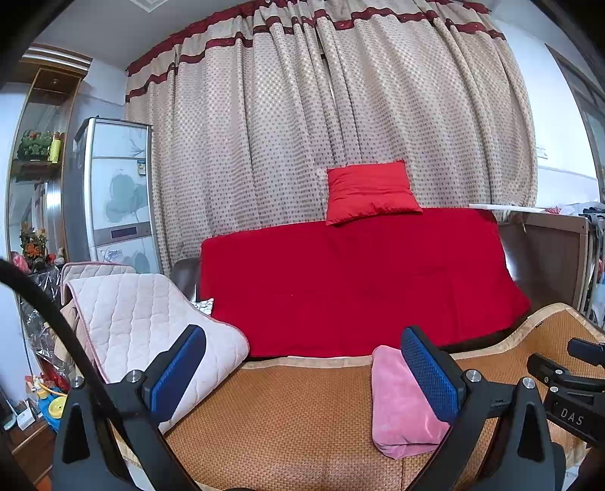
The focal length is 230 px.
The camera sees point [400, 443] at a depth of 32.8 cm.
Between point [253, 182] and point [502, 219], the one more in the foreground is point [502, 219].
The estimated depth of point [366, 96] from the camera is 107.5 cm.
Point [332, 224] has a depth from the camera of 94.3 cm.
